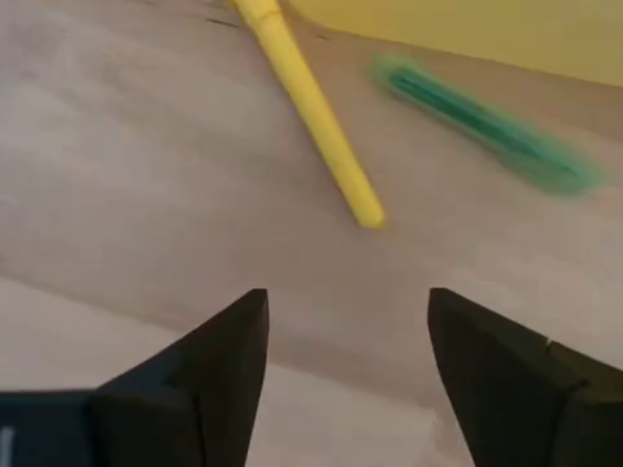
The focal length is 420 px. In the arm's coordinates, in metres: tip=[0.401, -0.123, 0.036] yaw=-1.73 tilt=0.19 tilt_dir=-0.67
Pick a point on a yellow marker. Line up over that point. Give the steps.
Yellow marker: pixel (310, 107)
Spot straight below the gripper: (330, 266)
Error right in the picture ≈ -0.007 m
Error up in the picture ≈ 0.056 m
Picture right, in the arm's axes = (cos(yaw), sin(yaw)) = (cos(-1.73), sin(-1.73)) = (-0.159, -0.987)
Picture up, in the arm's axes = (-sin(yaw), cos(yaw)) = (0.987, -0.159)
Move = error right × picture right + error up × picture up = -0.007 × (-0.159, -0.987) + 0.056 × (0.987, -0.159) = (0.056, -0.002) m
New position = tip + move = (0.401, -0.123) + (0.056, -0.002) = (0.457, -0.125) m
Distance to move = √(0.056² + (-0.002)²) = 0.056 m
Lined up to begin with (within 0.02 m)? 0.056 ≥ 0.02, so no
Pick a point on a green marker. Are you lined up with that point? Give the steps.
Green marker: pixel (486, 127)
Spot straight below the gripper: (330, 266)
Error right in the picture ≈ 0.056 m
Error up in the picture ≈ 0.049 m
Picture right, in the arm's axes = (cos(yaw), sin(yaw)) = (cos(-1.73), sin(-1.73)) = (-0.159, -0.987)
Picture up, in the arm's axes = (-sin(yaw), cos(yaw)) = (0.987, -0.159)
Move = error right × picture right + error up × picture up = 0.056 × (-0.159, -0.987) + 0.049 × (0.987, -0.159) = (0.039, -0.063) m
New position = tip + move = (0.401, -0.123) + (0.039, -0.063) = (0.440, -0.186) m
Distance to move = √(0.039² + (-0.063)²) = 0.074 m
Lined up (within 0.02 m)? 0.074 ≥ 0.02, so no
